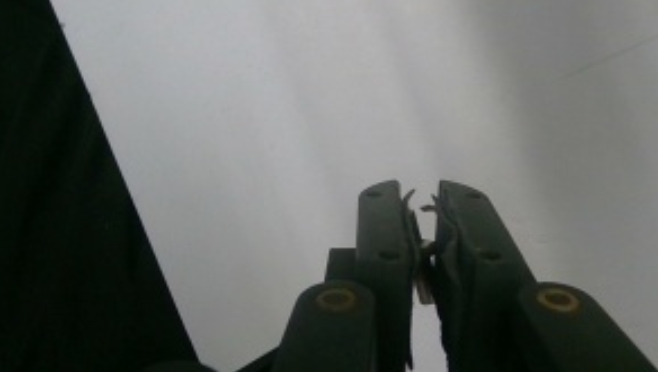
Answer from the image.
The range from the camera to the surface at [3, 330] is 0.315 meters.
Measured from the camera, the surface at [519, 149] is 0.224 meters away.
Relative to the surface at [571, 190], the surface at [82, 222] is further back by 0.093 meters.
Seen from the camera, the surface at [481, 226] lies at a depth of 0.087 meters.
